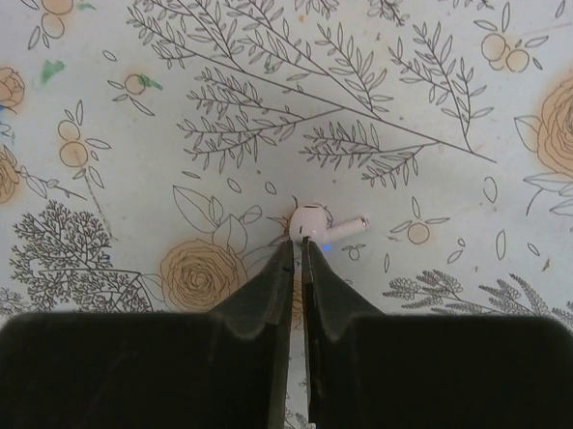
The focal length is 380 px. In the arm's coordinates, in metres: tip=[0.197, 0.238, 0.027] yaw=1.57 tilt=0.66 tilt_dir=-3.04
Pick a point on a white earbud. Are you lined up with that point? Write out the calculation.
White earbud: at (310, 221)
Going straight down, the gripper lands at: (299, 242)
Offset right in the picture ≈ 0.005 m
Offset up in the picture ≈ 0.008 m
Picture right, in the arm's axes = (cos(yaw), sin(yaw)) = (cos(1.57), sin(1.57)) = (0.001, 1.000)
Picture up, in the arm's axes = (-sin(yaw), cos(yaw)) = (-1.000, 0.001)
Move = offset right × picture right + offset up × picture up = 0.005 × (0.001, 1.000) + 0.008 × (-1.000, 0.001) = (-0.008, 0.005) m
New position = tip + move = (0.197, 0.238) + (-0.008, 0.005) = (0.189, 0.243) m
Distance to move = √((-0.008)² + 0.005²) = 0.009 m
Lined up (within 0.02 m)? 0.009 < 0.02, so yes
